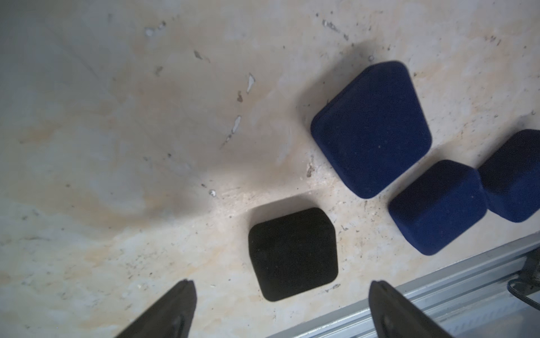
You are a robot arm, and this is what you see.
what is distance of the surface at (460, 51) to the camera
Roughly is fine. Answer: 115 mm from the camera.
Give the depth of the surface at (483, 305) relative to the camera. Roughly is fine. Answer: I'd say 250 mm.
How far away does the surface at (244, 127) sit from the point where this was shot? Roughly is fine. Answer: Approximately 107 mm.
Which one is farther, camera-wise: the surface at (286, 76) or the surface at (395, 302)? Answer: The surface at (286, 76) lies farther out.
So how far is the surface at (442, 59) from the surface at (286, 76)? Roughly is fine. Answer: 97 mm or so.
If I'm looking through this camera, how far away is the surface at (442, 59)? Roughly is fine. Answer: That's 114 mm.
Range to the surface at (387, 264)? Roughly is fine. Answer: 181 mm from the camera.
